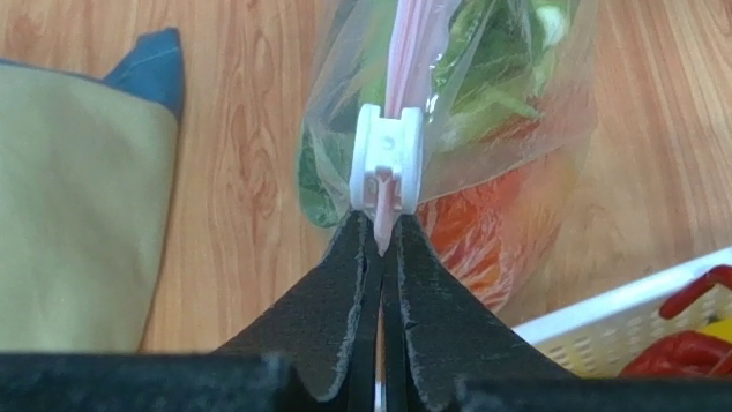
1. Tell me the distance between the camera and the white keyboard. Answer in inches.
No white keyboard in view, so I can't say.
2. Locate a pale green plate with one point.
I'd need a view that shows the pale green plate, and this one doesn't.
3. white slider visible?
Yes
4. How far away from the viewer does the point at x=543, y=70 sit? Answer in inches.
Close to 6.9 inches.
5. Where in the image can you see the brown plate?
There isn't a brown plate in this view.
